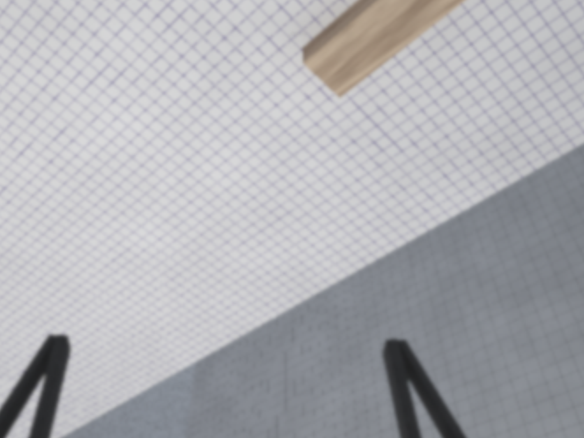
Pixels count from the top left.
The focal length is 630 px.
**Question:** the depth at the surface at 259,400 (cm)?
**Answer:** 105.7

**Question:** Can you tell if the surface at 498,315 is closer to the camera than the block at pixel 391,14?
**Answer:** No.

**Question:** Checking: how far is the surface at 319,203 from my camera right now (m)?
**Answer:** 0.470

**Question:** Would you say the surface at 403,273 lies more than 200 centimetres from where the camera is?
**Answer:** No.

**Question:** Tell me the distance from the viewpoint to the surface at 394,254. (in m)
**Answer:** 1.035

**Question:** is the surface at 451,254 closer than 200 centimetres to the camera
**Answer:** Yes.

